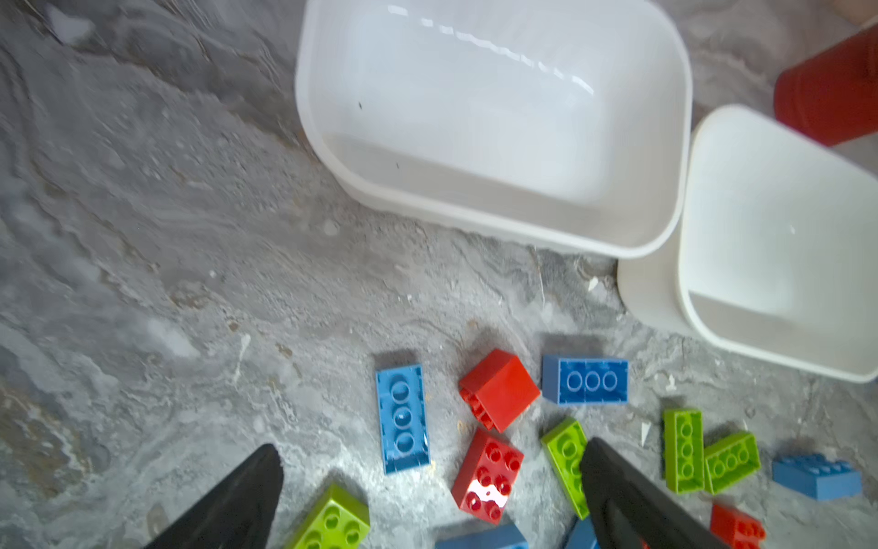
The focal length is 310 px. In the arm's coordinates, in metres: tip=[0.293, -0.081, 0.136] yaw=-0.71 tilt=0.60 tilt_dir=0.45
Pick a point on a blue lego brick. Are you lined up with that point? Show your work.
Blue lego brick: pixel (400, 382)
Spot straight below the gripper: (385, 375)
Error right in the image ≈ 0.009 m
Error up in the image ≈ -0.004 m
Image right, in the arm's axes = (cos(yaw), sin(yaw)) = (cos(-0.71), sin(-0.71)) = (0.758, -0.652)
Image up, in the arm's axes = (-sin(yaw), cos(yaw)) = (0.652, 0.758)
Move = error right × image right + error up × image up = 0.009 × (0.758, -0.652) + (-0.004) × (0.652, 0.758) = (0.004, -0.009) m
Target = tip + move = (0.293, -0.081) + (0.004, -0.009) = (0.297, -0.090) m
Distance to move = √(0.004² + (-0.009)²) = 0.010 m
Lined up (within 0.02 m)? 0.010 < 0.02, so yes
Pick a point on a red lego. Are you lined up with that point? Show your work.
Red lego: pixel (498, 390)
Spot straight below the gripper: (385, 375)
Error right in the image ≈ 0.071 m
Error up in the image ≈ -0.009 m
Image right, in the arm's axes = (cos(yaw), sin(yaw)) = (cos(-0.71), sin(-0.71)) = (0.758, -0.652)
Image up, in the arm's axes = (-sin(yaw), cos(yaw)) = (0.652, 0.758)
Move = error right × image right + error up × image up = 0.071 × (0.758, -0.652) + (-0.009) × (0.652, 0.758) = (0.048, -0.053) m
Target = tip + move = (0.293, -0.081) + (0.048, -0.053) = (0.341, -0.134) m
Distance to move = √(0.048² + (-0.053)²) = 0.072 m
Lined up (within 0.02 m)? 0.072 ≥ 0.02, so no
